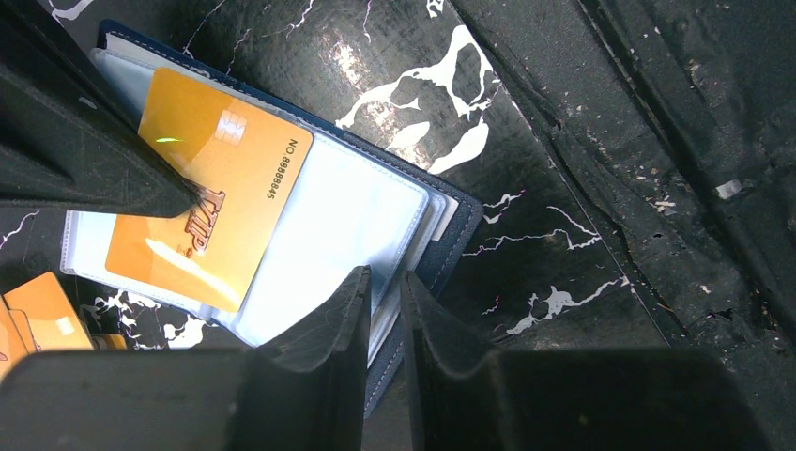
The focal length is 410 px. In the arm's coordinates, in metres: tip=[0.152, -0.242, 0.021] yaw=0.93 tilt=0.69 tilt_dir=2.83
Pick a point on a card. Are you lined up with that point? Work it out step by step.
Card: pixel (236, 149)
Going straight down, the gripper lands at: (384, 277)
Error right in the picture ~ -0.052 m
Error up in the picture ~ 0.046 m
Picture right, in the arm's axes = (cos(yaw), sin(yaw)) = (cos(0.93), sin(0.93)) = (0.598, 0.802)
Picture up, in the arm's axes = (-sin(yaw), cos(yaw)) = (-0.802, 0.598)
Move = error right * picture right + error up * picture up = -0.052 * (0.598, 0.802) + 0.046 * (-0.802, 0.598) = (-0.068, -0.014) m
Target = tip + move = (0.152, -0.242) + (-0.068, -0.014) = (0.084, -0.256) m
Length of the move = sqrt((-0.068)**2 + (-0.014)**2) = 0.069 m
Lined up (within 0.02 m)? 0.069 >= 0.02, so no
